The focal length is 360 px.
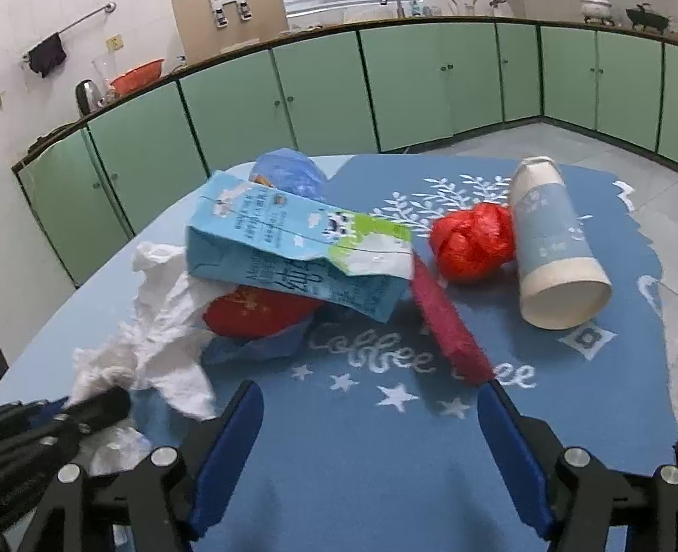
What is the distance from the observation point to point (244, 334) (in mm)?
200

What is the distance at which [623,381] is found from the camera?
127mm

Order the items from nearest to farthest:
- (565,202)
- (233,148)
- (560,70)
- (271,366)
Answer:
(565,202) → (271,366) → (233,148) → (560,70)

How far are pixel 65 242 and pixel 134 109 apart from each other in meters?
0.680

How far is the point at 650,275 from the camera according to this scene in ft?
0.541

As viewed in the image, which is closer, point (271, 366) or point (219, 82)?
point (271, 366)

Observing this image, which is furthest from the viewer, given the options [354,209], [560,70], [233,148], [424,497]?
[560,70]

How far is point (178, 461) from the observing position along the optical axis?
0.232 ft

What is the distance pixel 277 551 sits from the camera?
114 mm

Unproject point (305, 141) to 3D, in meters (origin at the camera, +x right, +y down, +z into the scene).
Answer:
(-0.165, -0.634, 1.612)

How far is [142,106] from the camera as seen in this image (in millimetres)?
1200

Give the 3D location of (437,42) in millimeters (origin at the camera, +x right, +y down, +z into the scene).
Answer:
(483, -1236, 1538)

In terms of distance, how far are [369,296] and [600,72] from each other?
229.2 cm

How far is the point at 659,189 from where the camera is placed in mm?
1121

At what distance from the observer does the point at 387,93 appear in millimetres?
1619

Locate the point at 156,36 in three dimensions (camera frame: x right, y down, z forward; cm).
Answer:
(-100.6, -128.3, 141.3)

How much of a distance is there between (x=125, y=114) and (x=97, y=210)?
42.5cm

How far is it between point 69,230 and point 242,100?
97.5cm

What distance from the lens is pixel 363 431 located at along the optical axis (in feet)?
0.508

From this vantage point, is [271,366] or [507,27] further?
[507,27]

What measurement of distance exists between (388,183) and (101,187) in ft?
4.652

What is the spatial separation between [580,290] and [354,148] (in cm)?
170.5
